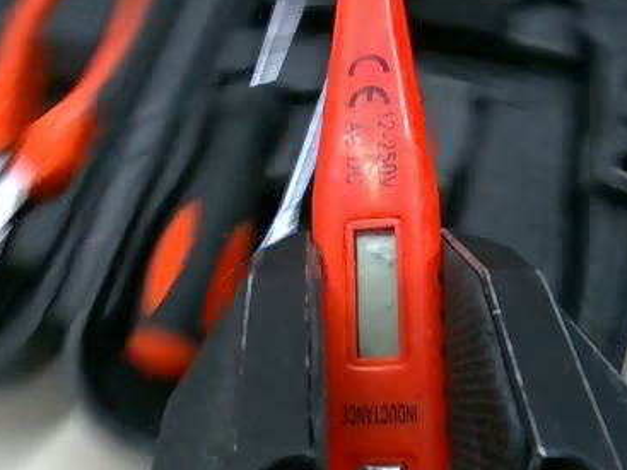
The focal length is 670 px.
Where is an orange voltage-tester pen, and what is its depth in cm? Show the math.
Position in the image: (378, 190)
Endpoints: (317, 275), (440, 272)
Span in pixels = √((440 - 317)² + (275 - 272)²) = 123 px
True span ≈ 1.6 cm
Depth = focal length × true span / span in pixels = 670 × 1.6 / 123 = 8.7 cm
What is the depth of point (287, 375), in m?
0.062
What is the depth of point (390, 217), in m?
0.089
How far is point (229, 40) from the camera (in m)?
0.189
